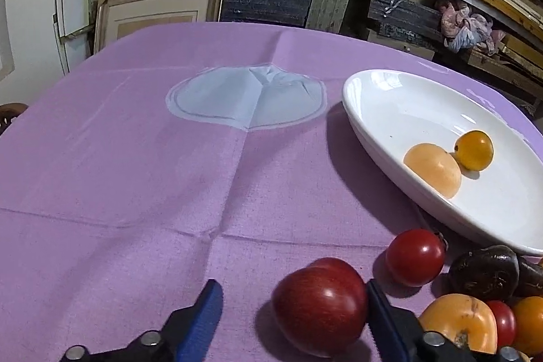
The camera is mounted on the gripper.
Q: apricot visible?
A: Yes.
Q: Give the pixel coordinates of a small orange fruit.
A: <475, 149>
Q: Give a pixel on a white oval dish, and its distance along the optical axis in mm.
A: <513, 194>, 215 millimetres
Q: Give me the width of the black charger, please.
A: Black charger not visible.
Q: Could you tell me the width of the big dark red apple?
A: 37 millimetres.
